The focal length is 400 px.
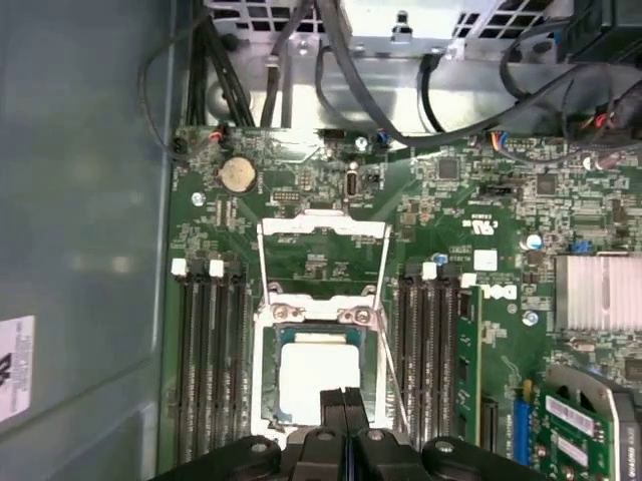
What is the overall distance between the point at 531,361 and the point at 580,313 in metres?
0.038

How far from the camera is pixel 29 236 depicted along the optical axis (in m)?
0.124

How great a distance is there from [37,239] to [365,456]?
0.120 metres

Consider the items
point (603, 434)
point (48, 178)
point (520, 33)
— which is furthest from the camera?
point (520, 33)

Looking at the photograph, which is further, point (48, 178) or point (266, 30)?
point (266, 30)

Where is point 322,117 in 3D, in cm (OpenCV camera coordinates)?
(0.2, -8.0, 25.0)

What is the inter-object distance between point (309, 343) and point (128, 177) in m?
0.125

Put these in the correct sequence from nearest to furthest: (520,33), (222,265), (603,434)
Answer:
(603,434) < (222,265) < (520,33)

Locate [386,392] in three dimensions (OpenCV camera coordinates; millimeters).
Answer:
(38, 84, 225)

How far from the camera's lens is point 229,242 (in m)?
0.231

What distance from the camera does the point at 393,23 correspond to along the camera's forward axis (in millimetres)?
155

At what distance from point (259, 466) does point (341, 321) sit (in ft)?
0.444

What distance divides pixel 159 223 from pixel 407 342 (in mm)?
155

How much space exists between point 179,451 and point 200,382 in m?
0.041

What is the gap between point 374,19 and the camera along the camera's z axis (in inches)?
6.09

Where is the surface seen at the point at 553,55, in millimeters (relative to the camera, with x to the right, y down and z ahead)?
(150, -121, 252)

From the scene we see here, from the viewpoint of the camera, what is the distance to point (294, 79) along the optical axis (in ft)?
0.826

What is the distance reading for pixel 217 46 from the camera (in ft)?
0.799

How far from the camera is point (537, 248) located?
0.729ft

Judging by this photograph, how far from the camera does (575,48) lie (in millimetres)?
183

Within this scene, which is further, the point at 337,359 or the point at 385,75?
the point at 385,75

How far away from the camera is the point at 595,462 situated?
164 mm

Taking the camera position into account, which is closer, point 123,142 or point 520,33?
point 123,142
